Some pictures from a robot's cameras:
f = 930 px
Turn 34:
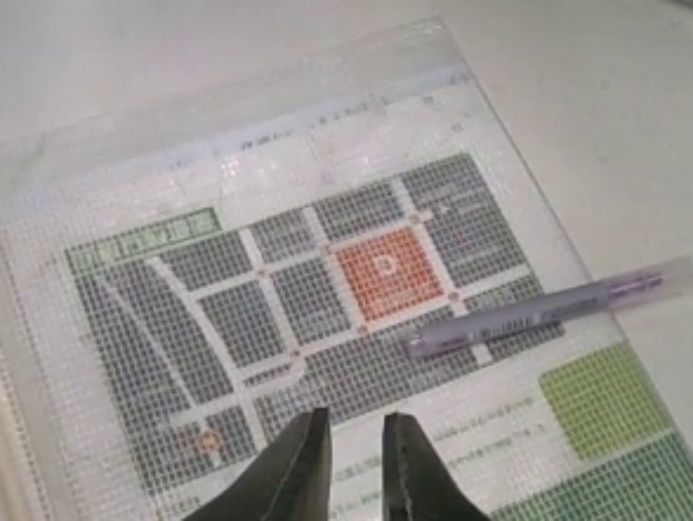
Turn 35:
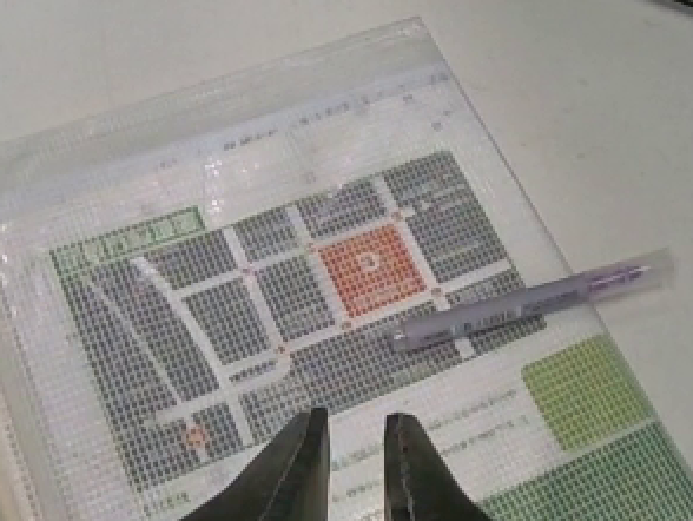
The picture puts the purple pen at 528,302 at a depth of 36 centimetres.
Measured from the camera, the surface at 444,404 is 35 centimetres away.
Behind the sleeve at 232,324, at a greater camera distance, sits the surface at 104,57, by 6 centimetres.
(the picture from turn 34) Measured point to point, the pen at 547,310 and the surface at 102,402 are 17 centimetres apart.
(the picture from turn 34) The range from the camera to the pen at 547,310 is 35 centimetres.
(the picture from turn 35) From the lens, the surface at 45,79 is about 42 centimetres away.
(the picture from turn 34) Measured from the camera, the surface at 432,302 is 36 centimetres away.
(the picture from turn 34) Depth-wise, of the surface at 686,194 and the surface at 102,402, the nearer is the surface at 102,402.
